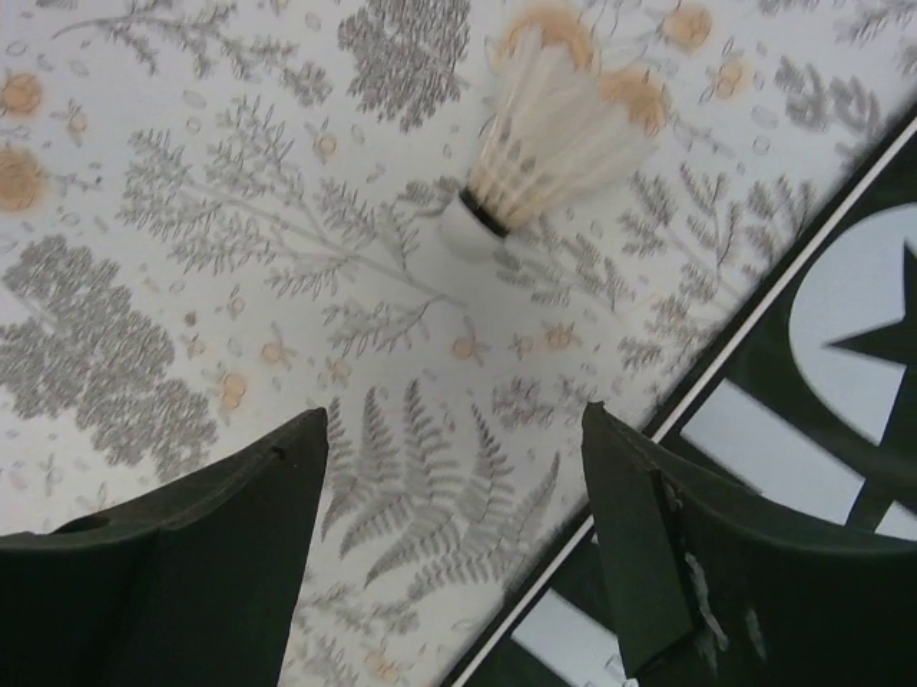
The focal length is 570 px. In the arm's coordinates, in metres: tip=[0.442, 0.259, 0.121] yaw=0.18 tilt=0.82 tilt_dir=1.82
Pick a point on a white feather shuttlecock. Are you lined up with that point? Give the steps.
White feather shuttlecock: at (559, 143)
Spot straight below the gripper: (473, 379)
Gap right in the image ≈ 0.032 m
Gap up in the image ≈ 0.088 m
Image right, in the arm's axes = (cos(yaw), sin(yaw)) = (cos(0.18), sin(0.18)) = (0.984, 0.179)
Image up, in the arm's axes = (-sin(yaw), cos(yaw)) = (-0.179, 0.984)
Move = gap right × image right + gap up × image up = 0.032 × (0.984, 0.179) + 0.088 × (-0.179, 0.984) = (0.016, 0.092) m
Target = tip + move = (0.442, 0.259) + (0.016, 0.092) = (0.458, 0.351) m
Distance to move = √(0.016² + 0.092²) = 0.093 m
Lined up (within 0.02 m)? 0.093 ≥ 0.02, so no
